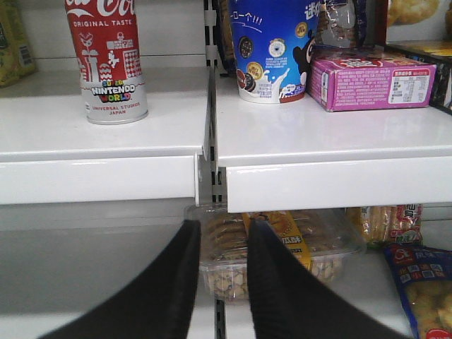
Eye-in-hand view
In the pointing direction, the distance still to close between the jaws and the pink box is nineteen centimetres.
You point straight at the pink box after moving twelve centimetres to the right and three centimetres up.
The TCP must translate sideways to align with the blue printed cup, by four centimetres to the right.
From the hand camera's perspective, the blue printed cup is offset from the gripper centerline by five centimetres up.
